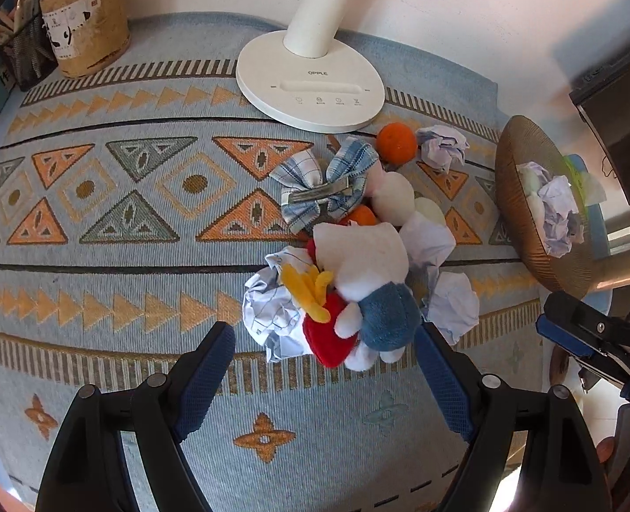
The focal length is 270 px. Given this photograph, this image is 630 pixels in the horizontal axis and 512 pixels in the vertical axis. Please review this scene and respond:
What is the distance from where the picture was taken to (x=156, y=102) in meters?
0.188

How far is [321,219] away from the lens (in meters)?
0.195

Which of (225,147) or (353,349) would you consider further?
(225,147)

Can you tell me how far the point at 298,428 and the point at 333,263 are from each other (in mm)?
130

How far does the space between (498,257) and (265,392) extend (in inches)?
11.54

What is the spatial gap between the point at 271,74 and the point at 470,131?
0.286m

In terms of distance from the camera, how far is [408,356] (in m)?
0.210

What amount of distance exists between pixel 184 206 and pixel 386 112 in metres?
0.231

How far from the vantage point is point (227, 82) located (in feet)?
0.700

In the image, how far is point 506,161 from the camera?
23.1cm

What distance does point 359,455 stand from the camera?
0.585ft

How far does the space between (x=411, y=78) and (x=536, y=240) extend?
0.265 m

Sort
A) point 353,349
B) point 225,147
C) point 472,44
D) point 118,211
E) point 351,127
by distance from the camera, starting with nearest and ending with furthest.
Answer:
1. point 353,349
2. point 118,211
3. point 225,147
4. point 351,127
5. point 472,44

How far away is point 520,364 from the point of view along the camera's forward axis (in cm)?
25.6

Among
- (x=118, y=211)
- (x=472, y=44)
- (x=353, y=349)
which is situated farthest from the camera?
(x=472, y=44)

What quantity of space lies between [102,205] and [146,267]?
6.6cm

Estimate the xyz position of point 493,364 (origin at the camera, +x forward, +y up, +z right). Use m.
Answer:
(0.241, -0.124, 0.202)

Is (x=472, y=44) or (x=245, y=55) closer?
(x=245, y=55)

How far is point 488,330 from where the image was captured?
246mm

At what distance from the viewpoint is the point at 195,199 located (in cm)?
18.5

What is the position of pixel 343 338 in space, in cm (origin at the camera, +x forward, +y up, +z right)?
(13.3, -4.2, 1.4)

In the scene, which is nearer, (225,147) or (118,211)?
(118,211)

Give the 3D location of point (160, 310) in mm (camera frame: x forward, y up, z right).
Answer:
(162, -38, -106)
